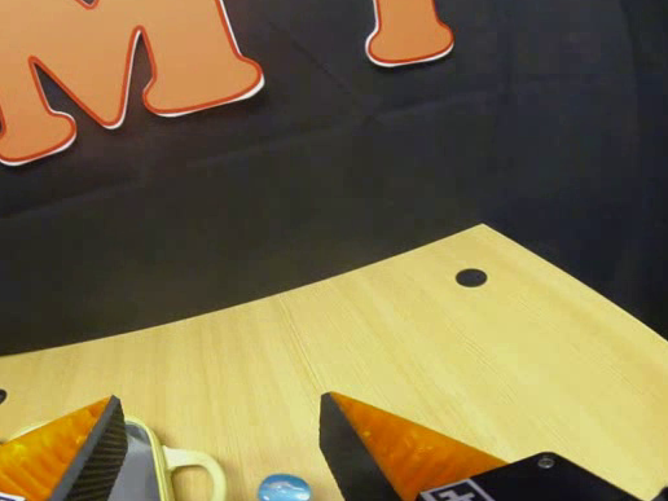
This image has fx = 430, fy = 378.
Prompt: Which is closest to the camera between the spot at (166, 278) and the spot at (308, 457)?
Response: The spot at (308, 457)

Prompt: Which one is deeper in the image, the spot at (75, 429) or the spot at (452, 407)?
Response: The spot at (452, 407)

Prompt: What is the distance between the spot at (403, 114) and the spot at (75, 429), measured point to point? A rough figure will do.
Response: 60 centimeters

